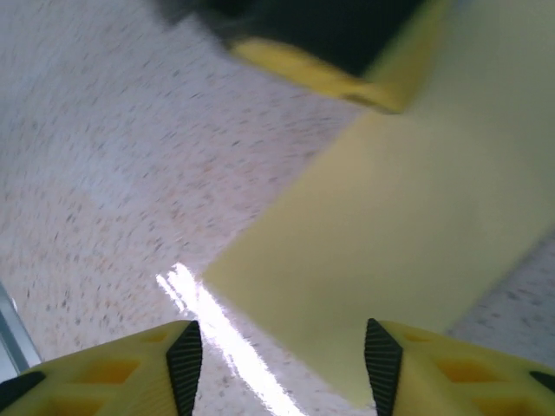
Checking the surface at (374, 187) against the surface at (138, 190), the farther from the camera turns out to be the surface at (138, 190).
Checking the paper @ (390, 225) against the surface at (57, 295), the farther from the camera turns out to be the surface at (57, 295).
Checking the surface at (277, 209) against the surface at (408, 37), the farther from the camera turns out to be the surface at (277, 209).
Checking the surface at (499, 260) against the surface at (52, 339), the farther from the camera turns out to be the surface at (52, 339).
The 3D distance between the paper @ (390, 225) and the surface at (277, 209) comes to 6.3 cm.
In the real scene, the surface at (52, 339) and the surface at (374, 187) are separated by 22.4 cm, point to point.
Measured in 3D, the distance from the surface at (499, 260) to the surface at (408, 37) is 12.5 cm.
